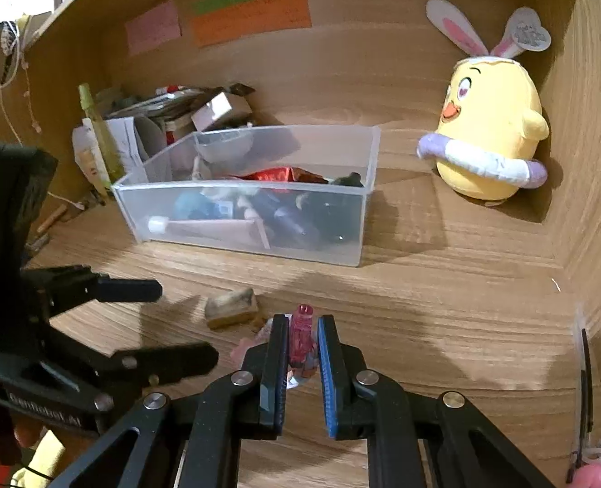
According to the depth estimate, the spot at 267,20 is 33.3 cm from the camera.
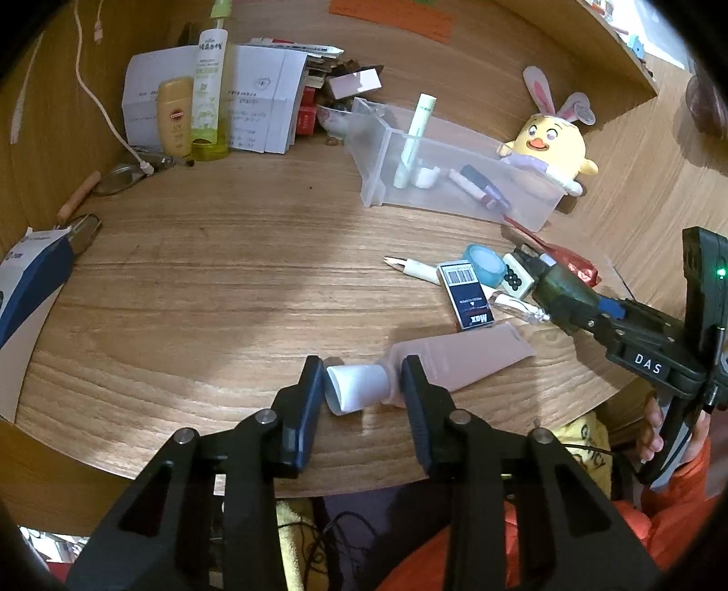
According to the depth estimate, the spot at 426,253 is 22.3 cm from the camera.
